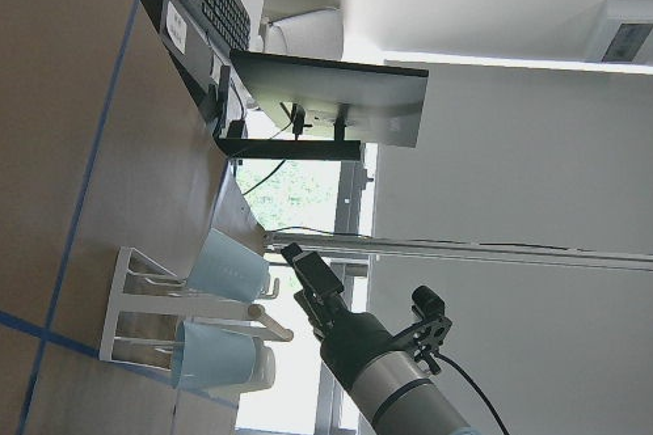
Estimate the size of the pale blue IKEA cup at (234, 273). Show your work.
Real size ≈ 8.7 cm
Endpoints: (198, 257), (266, 288)
Apparent size = √((266 - 198)² + (288 - 257)²) = 75 px
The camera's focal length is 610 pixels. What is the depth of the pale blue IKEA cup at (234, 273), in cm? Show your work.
Depth = focal length · real size / apparent size = 610 · 8.7 / 75 = 70.8 cm
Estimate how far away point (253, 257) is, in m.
0.725
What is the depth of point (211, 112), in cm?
119.2
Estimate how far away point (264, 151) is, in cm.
121.6
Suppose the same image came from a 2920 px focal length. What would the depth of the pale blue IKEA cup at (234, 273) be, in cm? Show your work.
Depth = focal length · real size / apparent size = 2920 · 8.7 / 75 = 338.7 cm
